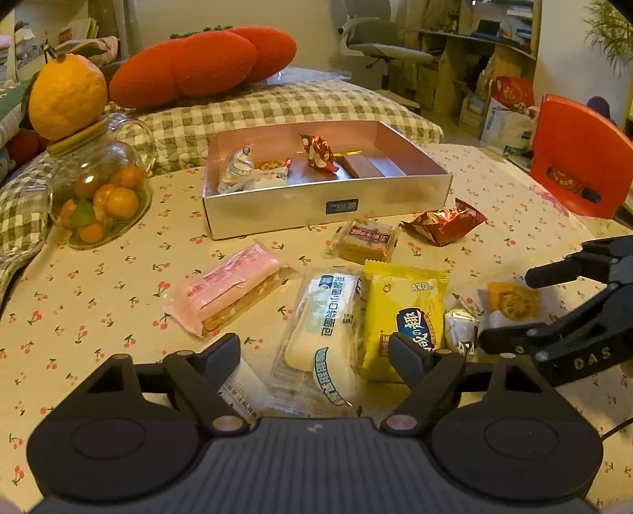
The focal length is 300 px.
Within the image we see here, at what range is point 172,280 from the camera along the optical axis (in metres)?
0.233

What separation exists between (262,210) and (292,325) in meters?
0.111

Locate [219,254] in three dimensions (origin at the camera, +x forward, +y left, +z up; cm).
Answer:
(25.7, 8.5, 1.3)

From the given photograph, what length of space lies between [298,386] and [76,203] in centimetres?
31.0

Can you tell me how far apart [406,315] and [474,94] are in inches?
81.18

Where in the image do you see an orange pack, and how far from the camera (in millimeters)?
[512, 303], 186 millimeters

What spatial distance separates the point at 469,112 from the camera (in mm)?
1619

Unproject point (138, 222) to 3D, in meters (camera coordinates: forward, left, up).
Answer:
(0.296, 0.204, 0.054)

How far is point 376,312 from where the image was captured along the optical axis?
18.4 cm

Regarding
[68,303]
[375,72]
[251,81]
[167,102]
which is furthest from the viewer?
[375,72]

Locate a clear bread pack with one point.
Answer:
(323,336)

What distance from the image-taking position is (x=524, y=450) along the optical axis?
0.041 m

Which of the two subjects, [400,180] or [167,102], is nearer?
[400,180]

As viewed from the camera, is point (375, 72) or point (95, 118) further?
point (375, 72)

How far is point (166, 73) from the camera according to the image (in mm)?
329

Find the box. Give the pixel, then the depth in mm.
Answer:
[317,198], 262 mm

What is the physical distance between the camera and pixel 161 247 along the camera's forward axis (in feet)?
0.868

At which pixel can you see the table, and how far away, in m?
(99, 285), 0.226 m

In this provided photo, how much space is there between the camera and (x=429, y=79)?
6.156 ft

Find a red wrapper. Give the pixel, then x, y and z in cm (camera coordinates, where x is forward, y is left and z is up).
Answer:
(443, 222), at (25.1, -12.0, 4.3)

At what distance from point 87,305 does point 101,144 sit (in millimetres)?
175

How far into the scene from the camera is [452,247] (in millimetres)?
263

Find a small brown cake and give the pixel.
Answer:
[366, 241]
